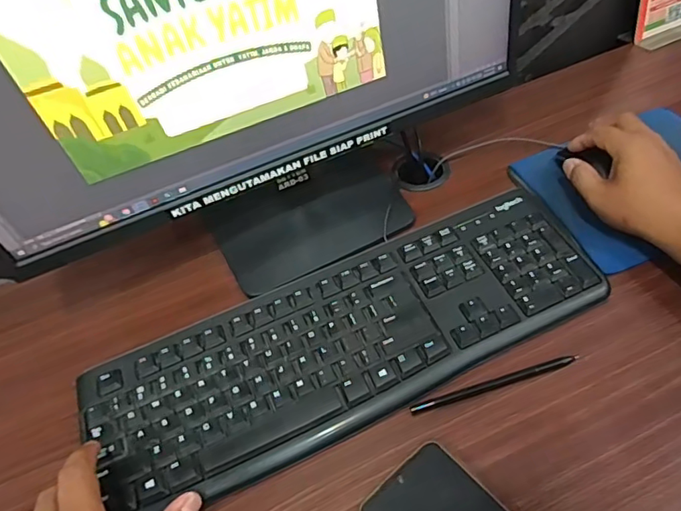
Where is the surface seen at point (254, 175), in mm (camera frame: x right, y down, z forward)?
(-76, -72, 491)

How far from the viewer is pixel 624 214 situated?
43.4 centimetres

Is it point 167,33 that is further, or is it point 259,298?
point 259,298

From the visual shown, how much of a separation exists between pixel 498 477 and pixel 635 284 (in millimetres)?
217

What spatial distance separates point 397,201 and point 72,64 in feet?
0.98

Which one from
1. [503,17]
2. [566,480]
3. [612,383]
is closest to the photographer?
[566,480]

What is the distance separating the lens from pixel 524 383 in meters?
0.39

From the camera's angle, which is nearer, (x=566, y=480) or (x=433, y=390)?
(x=566, y=480)

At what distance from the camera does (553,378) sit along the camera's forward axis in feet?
1.28

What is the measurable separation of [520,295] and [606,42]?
485mm

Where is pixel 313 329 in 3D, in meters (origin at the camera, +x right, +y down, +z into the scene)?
(-0.021, 0.064, 0.445)

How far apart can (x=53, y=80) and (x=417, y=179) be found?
361 mm

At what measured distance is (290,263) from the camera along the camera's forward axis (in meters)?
0.51

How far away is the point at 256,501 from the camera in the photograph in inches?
14.82

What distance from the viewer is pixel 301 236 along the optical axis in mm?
525

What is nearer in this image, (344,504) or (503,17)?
(344,504)

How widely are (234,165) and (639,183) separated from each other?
35.6cm

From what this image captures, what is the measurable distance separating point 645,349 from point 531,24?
0.44 meters

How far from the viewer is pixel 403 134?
58.7cm

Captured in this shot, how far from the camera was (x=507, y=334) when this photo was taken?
41.3 cm

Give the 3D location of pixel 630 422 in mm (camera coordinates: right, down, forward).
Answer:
(215, 124, 357)

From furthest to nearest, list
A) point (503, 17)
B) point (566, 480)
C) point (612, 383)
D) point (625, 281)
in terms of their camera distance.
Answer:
point (503, 17) → point (625, 281) → point (612, 383) → point (566, 480)

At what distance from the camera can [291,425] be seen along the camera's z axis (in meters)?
0.40
